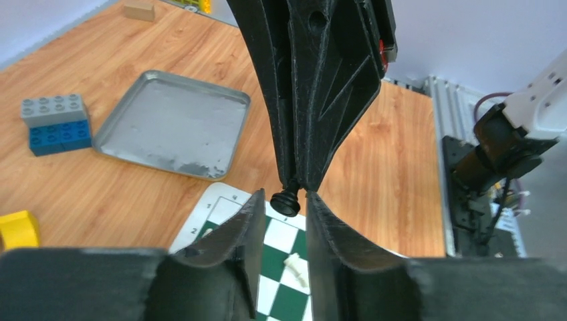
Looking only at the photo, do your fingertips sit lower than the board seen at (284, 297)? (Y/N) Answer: N
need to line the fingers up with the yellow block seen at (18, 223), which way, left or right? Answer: Left
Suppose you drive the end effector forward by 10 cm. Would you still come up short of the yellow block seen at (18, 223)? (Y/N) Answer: N
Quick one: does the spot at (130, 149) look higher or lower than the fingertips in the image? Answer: Higher
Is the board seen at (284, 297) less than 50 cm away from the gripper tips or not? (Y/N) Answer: Y
